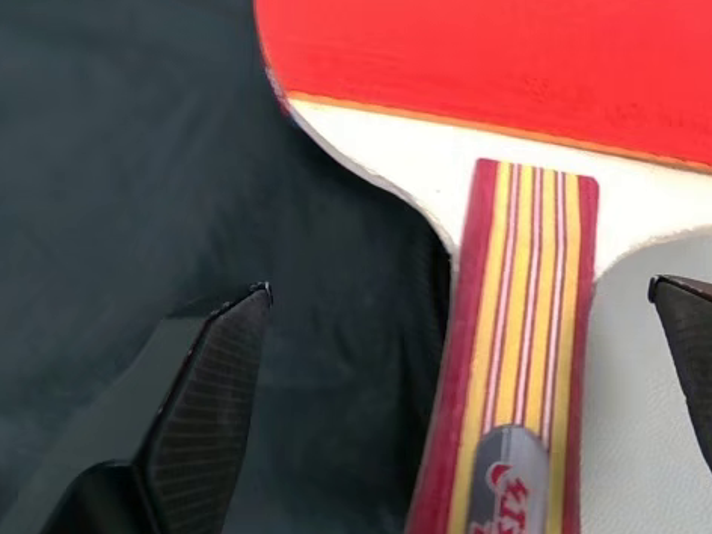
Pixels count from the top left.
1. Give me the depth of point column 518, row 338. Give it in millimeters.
97
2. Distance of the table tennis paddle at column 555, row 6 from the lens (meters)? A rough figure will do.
0.13
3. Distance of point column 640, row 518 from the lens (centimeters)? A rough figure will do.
12
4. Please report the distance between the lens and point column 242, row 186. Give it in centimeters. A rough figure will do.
15
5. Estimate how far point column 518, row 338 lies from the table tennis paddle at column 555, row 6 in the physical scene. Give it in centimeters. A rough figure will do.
8
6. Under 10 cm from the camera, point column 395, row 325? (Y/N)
N
